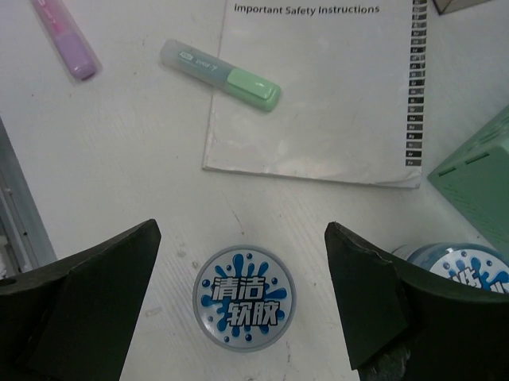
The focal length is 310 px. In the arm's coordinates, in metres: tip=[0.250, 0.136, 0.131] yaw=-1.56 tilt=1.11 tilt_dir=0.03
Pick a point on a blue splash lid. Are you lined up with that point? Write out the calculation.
Blue splash lid: at (244, 287)
Where the gripper would land if lowered vertically: (251, 245)
Error right in the picture ≈ -0.001 m
Error up in the picture ≈ -0.031 m
Picture right, in the arm's axes = (cos(yaw), sin(yaw)) = (cos(-1.56), sin(-1.56)) = (0.011, -1.000)
Picture up, in the arm's axes = (-sin(yaw), cos(yaw)) = (1.000, 0.011)
Move = error right × picture right + error up × picture up = -0.001 × (0.011, -1.000) + (-0.031) × (1.000, 0.011) = (-0.031, 0.001) m
New position = tip + move = (0.250, 0.136) + (-0.031, 0.001) = (0.219, 0.137) m
Length of the move = √((-0.031)² + 0.001²) = 0.031 m
Lined up (within 0.02 m)? 0.031 ≥ 0.02, so no
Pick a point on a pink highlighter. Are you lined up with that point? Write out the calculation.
Pink highlighter: at (59, 23)
Where the gripper would land if lowered vertically: (251, 245)
Error right in the picture ≈ -0.186 m
Error up in the picture ≈ 0.206 m
Picture right, in the arm's axes = (cos(yaw), sin(yaw)) = (cos(-1.56), sin(-1.56)) = (0.011, -1.000)
Picture up, in the arm's axes = (-sin(yaw), cos(yaw)) = (1.000, 0.011)
Move = error right × picture right + error up × picture up = -0.186 × (0.011, -1.000) + 0.206 × (1.000, 0.011) = (0.204, 0.188) m
New position = tip + move = (0.250, 0.136) + (0.204, 0.188) = (0.454, 0.324) m
Length of the move = √(0.204² + 0.188²) = 0.277 m
Lined up (within 0.02 m)? 0.277 ≥ 0.02, so no
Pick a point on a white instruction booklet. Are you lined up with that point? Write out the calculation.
White instruction booklet: at (345, 59)
Where the gripper would land if lowered vertically: (251, 245)
Error right in the picture ≈ 0.083 m
Error up in the picture ≈ 0.162 m
Picture right, in the arm's axes = (cos(yaw), sin(yaw)) = (cos(-1.56), sin(-1.56)) = (0.011, -1.000)
Picture up, in the arm's axes = (-sin(yaw), cos(yaw)) = (1.000, 0.011)
Move = error right × picture right + error up × picture up = 0.083 × (0.011, -1.000) + 0.162 × (1.000, 0.011) = (0.163, -0.081) m
New position = tip + move = (0.250, 0.136) + (0.163, -0.081) = (0.413, 0.055) m
Length of the move = √(0.163² + (-0.081)²) = 0.182 m
Lined up (within 0.02 m)? 0.182 ≥ 0.02, so no
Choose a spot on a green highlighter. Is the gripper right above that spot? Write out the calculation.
Green highlighter: at (250, 87)
Where the gripper would land if lowered vertically: (251, 245)
Error right in the picture ≈ -0.002 m
Error up in the picture ≈ 0.129 m
Picture right, in the arm's axes = (cos(yaw), sin(yaw)) = (cos(-1.56), sin(-1.56)) = (0.011, -1.000)
Picture up, in the arm's axes = (-sin(yaw), cos(yaw)) = (1.000, 0.011)
Move = error right × picture right + error up × picture up = -0.002 × (0.011, -1.000) + 0.129 × (1.000, 0.011) = (0.129, 0.003) m
New position = tip + move = (0.250, 0.136) + (0.129, 0.003) = (0.379, 0.139) m
Length of the move = √(0.129² + 0.003²) = 0.129 m
Lined up (within 0.02 m)? 0.129 ≥ 0.02, so no
